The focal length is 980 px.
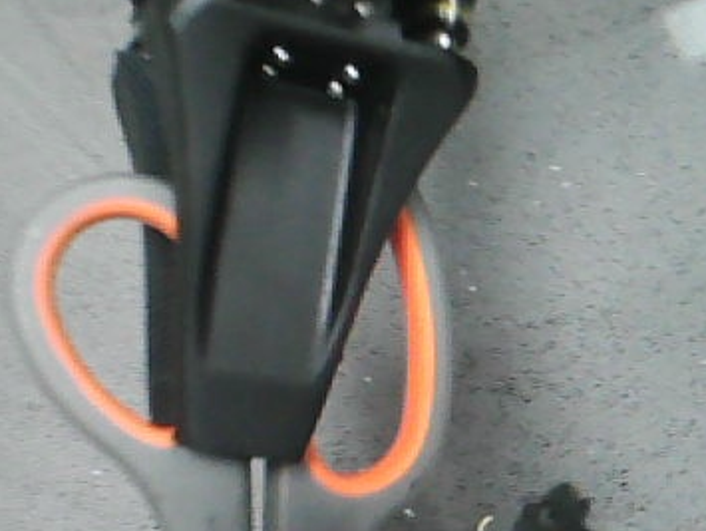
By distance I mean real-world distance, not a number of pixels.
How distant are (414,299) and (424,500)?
292mm

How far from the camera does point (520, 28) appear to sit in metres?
0.540

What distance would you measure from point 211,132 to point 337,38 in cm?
2.4

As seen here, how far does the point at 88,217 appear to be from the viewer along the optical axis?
0.519 ft

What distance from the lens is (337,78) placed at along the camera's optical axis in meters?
0.158

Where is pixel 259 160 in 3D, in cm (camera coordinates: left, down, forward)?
(1.5, -1.7, 15.6)

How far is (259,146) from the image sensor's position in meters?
0.156

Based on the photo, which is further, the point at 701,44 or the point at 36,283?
the point at 701,44

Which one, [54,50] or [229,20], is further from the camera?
[54,50]

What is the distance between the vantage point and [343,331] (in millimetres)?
163

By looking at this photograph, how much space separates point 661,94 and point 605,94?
0.084ft

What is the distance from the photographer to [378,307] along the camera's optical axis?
0.492 meters

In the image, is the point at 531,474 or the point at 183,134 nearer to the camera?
the point at 183,134

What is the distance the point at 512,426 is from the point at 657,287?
0.086m

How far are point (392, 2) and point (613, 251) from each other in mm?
321

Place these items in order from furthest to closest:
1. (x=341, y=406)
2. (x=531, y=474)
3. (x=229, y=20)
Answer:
(x=341, y=406), (x=531, y=474), (x=229, y=20)

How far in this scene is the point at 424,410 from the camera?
0.536 feet

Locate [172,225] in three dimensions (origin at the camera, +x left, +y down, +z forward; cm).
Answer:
(3.0, -0.7, 16.0)

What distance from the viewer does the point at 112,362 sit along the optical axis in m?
0.547

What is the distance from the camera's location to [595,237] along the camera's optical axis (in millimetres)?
464

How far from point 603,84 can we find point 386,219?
0.369m

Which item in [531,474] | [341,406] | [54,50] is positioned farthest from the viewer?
[54,50]

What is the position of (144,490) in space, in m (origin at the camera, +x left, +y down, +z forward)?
(0.035, 0.038, 0.161)
